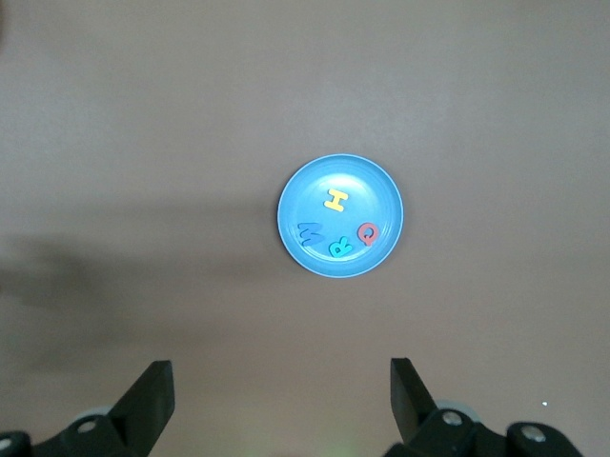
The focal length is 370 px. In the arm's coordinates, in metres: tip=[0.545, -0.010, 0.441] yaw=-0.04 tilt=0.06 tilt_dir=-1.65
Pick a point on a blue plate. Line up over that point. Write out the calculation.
Blue plate: at (339, 209)
Where the gripper would land: (298, 218)
Offset right in the picture: about 0.067 m
Offset up in the picture: about 0.013 m
Picture right, in the arm's axes = (cos(yaw), sin(yaw)) = (cos(-0.04), sin(-0.04)) = (0.999, -0.040)
Picture up, in the arm's axes = (-sin(yaw), cos(yaw)) = (0.040, 0.999)
Move = offset right * picture right + offset up * picture up = 0.067 * (0.999, -0.040) + 0.013 * (0.040, 0.999) = (0.067, 0.010) m
Target = tip + move = (0.545, -0.010) + (0.067, 0.010) = (0.612, 0.000) m
Length of the move = sqrt(0.067^2 + 0.010^2) = 0.068 m
Already lined up (within 0.02 m)? 0.068 >= 0.02, so no
